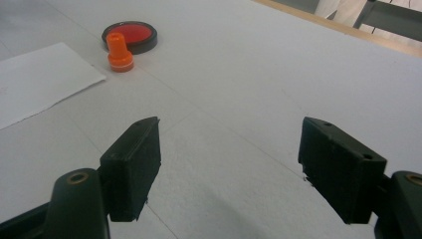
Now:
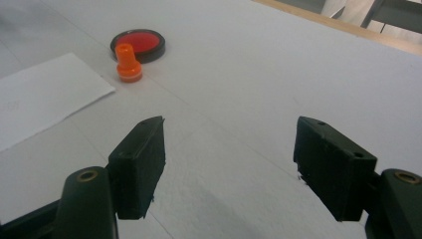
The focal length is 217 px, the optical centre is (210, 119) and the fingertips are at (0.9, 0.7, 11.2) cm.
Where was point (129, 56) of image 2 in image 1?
[120, 46]
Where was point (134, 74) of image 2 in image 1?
[126, 64]
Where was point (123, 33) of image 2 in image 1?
[115, 24]
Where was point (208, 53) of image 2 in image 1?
[200, 46]
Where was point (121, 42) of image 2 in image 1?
[113, 33]
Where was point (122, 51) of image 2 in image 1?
[113, 40]
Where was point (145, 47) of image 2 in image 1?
[137, 38]
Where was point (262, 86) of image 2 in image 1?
[255, 80]
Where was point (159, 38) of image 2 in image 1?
[151, 30]
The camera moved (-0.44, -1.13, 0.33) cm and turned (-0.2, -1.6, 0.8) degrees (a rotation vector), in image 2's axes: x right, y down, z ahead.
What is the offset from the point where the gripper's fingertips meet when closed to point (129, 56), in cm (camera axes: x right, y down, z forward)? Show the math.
Match in image 1: (120, 46)
Lens distortion: small
Corrected for the turn = (120, 46) rotated by (0.2, 1.6, -0.8) degrees = (126, 47)
Shift in y = 47 − 56 = -9 px, too small to triangulate
Depth by eye ≈ 22.4 cm
Right of the camera = (x − centre x) × depth / focal length = (129 − 210) × 22.4 / 217 = -8.4 cm
Down from the camera = (y − centre y) × depth / focal length = (56 − 119) × 22.4 / 217 = -6.5 cm
From the fingertips = (right, down, depth) − fingertips = (-8.4, -6.5, 22.4) − (0.9, 0.7, 11.2) = (-9.3, -7.2, 11.2) cm
Would the fingertips close on that exact spot? no
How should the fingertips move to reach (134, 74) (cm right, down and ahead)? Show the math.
Match in image 1: (126, 64)
Lens distortion: small
Corrected for the turn = (126, 64) rotated by (0.2, 1.6, -0.8) degrees = (132, 65)
Shift in y = 65 − 74 = -9 px, too small to triangulate
Depth by eye ≈ 23.5 cm
Right of the camera = (x − centre x) × depth / focal length = (134 − 210) × 23.5 / 217 = -8.2 cm
Down from the camera = (y − centre y) × depth / focal length = (74 − 119) × 23.5 / 217 = -4.9 cm
From the fingertips = (right, down, depth) − fingertips = (-8.2, -4.9, 23.5) − (0.9, 0.7, 11.2) = (-9.1, -5.6, 12.3) cm
Would the fingertips close on that exact spot? no
